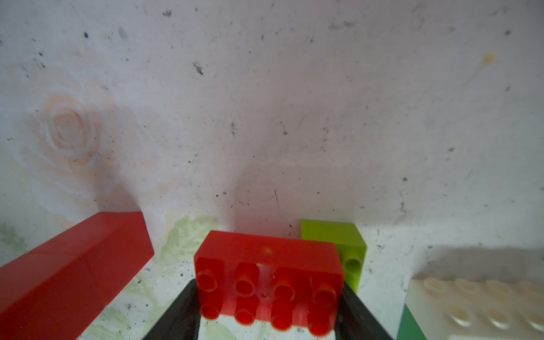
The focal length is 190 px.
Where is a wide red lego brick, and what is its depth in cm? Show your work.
Location: (274, 280)
Endpoints: (195, 269), (340, 292)
Size in pixels = sqrt((340 - 195)^2 + (292 - 269)^2) = 147 px
Actual size ≈ 6.2 cm
Depth = focal length * actual size / size in pixels = 190 * 6.2 / 147 = 8.0 cm
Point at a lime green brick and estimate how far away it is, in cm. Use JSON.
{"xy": [337, 233], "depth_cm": 9.6}
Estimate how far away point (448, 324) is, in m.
0.090
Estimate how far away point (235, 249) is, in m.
0.086
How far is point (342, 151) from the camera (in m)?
0.090
